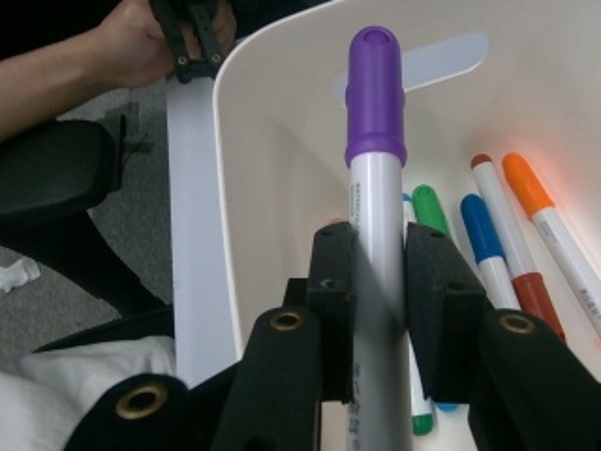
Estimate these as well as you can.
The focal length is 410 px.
The depth of the point at (121, 117) is 1410 mm.
The point at (297, 77) lies at roughly 197 mm from the camera.
From the viewpoint of this photo, the point at (83, 337) is 528 mm away.
Comparing how far the point at (265, 329) and the point at (305, 237) are from the camera, the farther is the point at (305, 237).
In camera coordinates, the point at (504, 83) has a depth of 221 mm.
The image puts the point at (526, 53) at a depth of 203 mm.
